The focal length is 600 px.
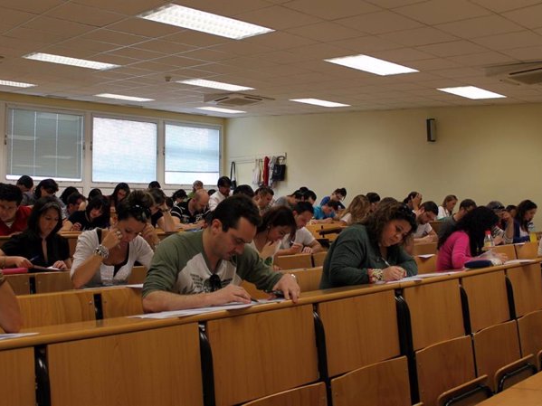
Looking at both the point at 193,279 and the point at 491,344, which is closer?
the point at 193,279

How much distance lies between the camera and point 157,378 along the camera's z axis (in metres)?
1.97

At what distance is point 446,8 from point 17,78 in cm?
709

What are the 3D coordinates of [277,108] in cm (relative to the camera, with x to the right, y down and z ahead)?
(13, -195, 1237)

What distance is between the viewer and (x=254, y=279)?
2.85 m

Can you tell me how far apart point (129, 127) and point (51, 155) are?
6.06ft

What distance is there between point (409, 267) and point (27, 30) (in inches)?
201

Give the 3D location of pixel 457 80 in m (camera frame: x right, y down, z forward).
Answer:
(2.69, -1.76, 8.58)

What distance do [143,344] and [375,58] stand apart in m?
6.03

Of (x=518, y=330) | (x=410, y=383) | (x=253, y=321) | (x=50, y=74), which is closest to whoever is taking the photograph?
(x=253, y=321)

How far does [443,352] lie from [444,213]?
805cm

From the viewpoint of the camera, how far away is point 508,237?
26.0 ft

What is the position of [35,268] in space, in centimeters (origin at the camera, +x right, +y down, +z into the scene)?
(-146, 40, 374)

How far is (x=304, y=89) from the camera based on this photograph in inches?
383

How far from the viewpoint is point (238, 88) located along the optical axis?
9.91 m

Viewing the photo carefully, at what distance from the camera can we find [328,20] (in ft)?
19.0

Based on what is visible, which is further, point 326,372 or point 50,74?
point 50,74

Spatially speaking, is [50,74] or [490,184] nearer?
[50,74]

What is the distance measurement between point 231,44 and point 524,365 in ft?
16.6

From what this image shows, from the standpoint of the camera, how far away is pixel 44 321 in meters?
2.76

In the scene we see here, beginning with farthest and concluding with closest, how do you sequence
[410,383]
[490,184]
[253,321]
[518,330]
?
[490,184], [518,330], [410,383], [253,321]

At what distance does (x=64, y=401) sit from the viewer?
5.75 feet

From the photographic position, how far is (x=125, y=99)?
466 inches
